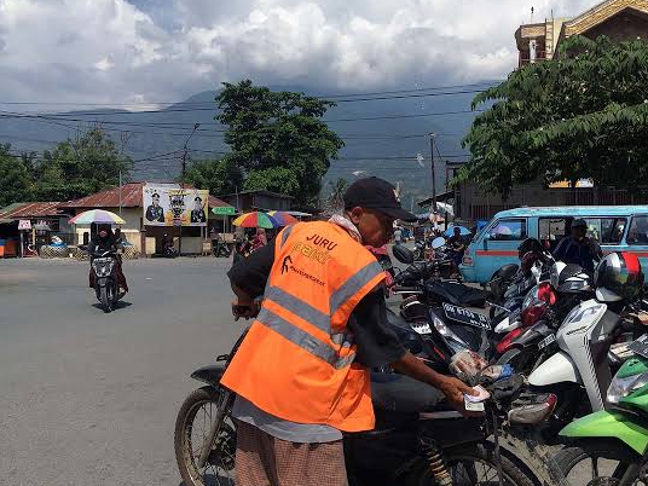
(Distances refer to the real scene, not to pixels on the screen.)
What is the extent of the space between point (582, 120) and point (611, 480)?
619 centimetres

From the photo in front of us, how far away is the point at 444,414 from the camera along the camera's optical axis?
8.71 ft

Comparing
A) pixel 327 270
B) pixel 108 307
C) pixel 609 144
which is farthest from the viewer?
pixel 108 307

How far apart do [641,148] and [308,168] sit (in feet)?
130

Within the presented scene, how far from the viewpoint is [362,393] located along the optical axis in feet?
7.93

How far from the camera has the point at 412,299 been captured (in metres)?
6.06

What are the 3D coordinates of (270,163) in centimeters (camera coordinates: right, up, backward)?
(-380, 560, -4732)

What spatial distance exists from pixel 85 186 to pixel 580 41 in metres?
45.8

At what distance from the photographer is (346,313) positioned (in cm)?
226

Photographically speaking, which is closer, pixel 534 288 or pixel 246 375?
pixel 246 375

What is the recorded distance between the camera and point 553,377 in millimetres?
3979

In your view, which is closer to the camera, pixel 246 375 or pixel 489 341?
pixel 246 375

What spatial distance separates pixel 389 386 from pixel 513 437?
20.6 inches

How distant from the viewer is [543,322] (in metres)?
5.07

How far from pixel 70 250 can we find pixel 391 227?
3629cm

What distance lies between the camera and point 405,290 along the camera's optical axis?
6.27 meters

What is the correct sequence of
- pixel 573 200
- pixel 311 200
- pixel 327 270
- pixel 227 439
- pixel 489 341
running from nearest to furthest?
pixel 327 270 < pixel 227 439 < pixel 489 341 < pixel 573 200 < pixel 311 200

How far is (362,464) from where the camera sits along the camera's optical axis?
2743 millimetres

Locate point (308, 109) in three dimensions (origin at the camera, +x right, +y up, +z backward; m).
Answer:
(-1.08, 9.59, -47.85)

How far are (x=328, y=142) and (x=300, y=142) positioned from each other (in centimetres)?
232

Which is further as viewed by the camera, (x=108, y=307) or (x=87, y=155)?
(x=87, y=155)

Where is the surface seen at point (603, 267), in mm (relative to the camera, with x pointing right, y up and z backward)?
(1770, -157, -4177)

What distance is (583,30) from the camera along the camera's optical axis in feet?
80.2
